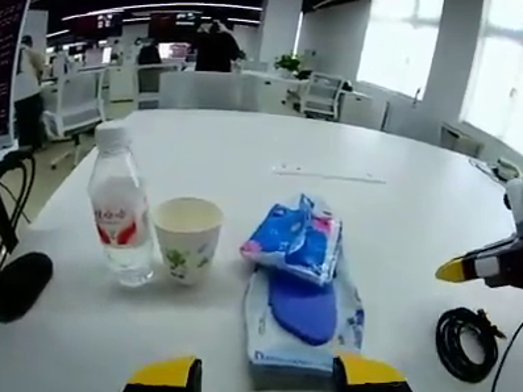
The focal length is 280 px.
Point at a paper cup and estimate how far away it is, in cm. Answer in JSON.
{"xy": [189, 237], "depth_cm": 25.1}
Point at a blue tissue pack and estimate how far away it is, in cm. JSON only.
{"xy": [293, 237], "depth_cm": 33.9}
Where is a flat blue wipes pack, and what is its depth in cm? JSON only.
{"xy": [298, 315], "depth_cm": 27.5}
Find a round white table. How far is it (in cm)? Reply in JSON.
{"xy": [273, 169], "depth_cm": 59.8}
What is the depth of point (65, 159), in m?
2.19
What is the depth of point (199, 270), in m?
0.29
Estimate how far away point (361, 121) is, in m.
3.35
